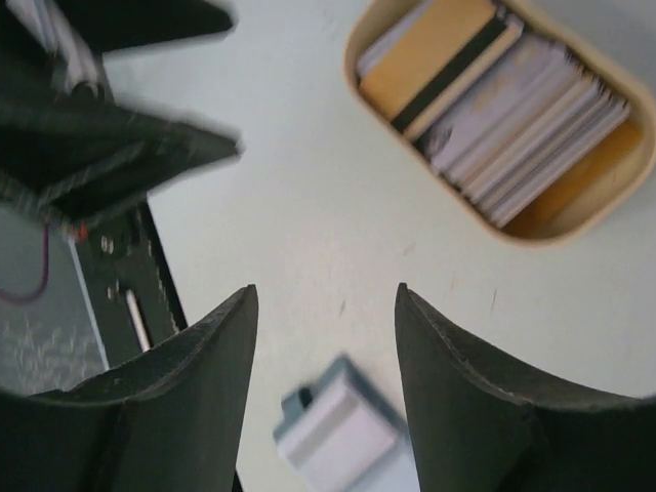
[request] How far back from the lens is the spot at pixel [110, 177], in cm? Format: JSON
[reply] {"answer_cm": 18.2}
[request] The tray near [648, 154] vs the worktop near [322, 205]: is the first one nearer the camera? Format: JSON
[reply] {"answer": true}
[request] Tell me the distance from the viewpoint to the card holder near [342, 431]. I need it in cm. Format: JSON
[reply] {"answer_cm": 33.3}
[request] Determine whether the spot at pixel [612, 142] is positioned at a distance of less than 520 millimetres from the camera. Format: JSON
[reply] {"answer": true}
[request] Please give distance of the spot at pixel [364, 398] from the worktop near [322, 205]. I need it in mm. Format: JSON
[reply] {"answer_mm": 151}
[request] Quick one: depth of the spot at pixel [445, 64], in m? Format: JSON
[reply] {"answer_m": 0.267}
